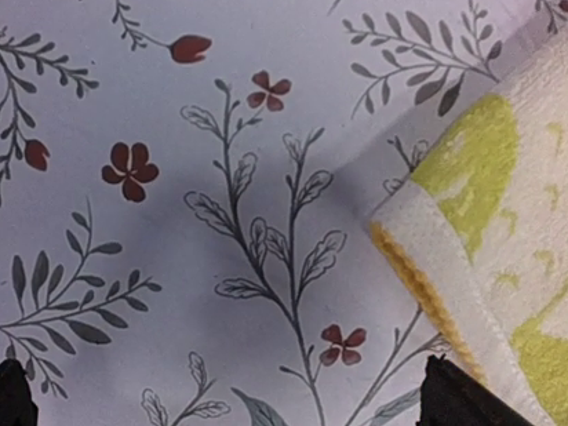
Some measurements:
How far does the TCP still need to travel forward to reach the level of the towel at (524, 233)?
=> ~1.2 in
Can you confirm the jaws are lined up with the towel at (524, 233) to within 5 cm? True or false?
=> False
